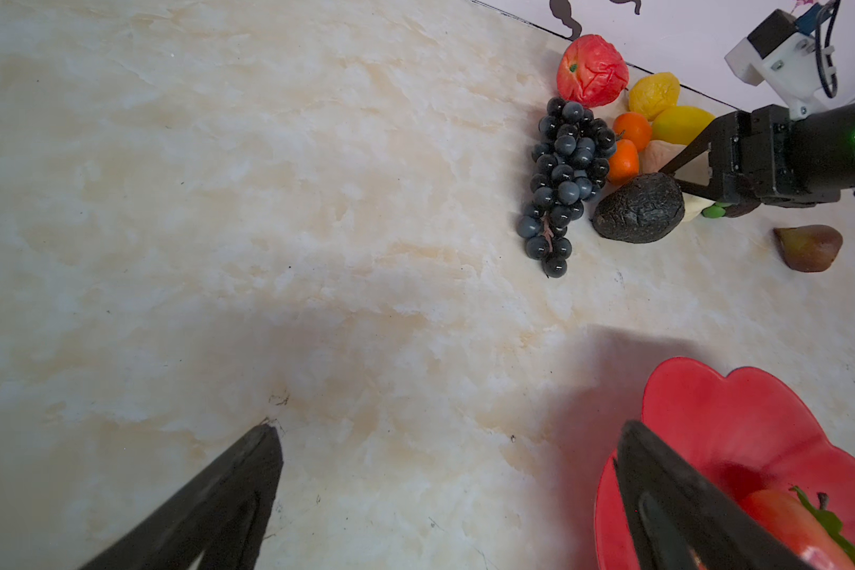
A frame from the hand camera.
The jaws are nearer to one of the dark fruit at x=536, y=245 and the red flower-shaped dish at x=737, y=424, namely the dark fruit.
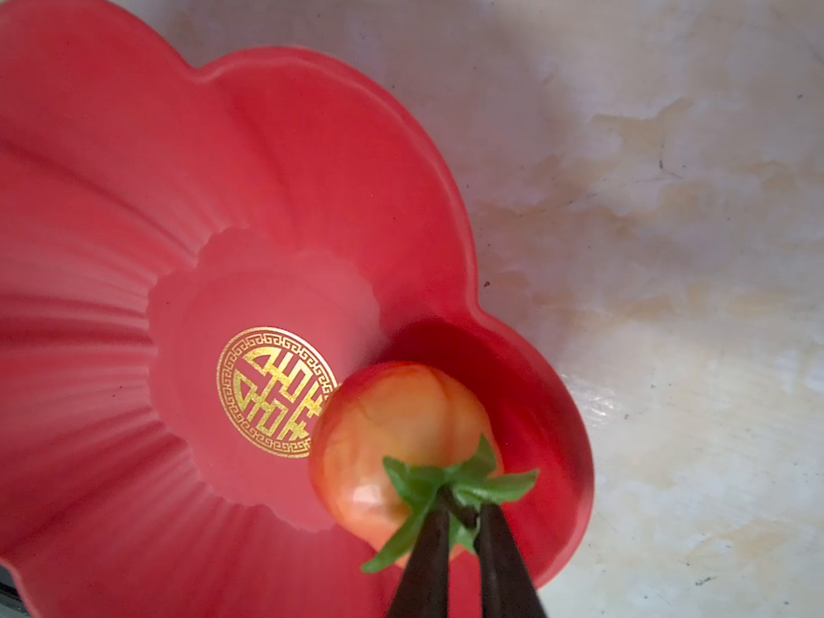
The jaws are nearer to one of the red flower-shaped dish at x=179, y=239 and the gold emblem, namely the gold emblem.
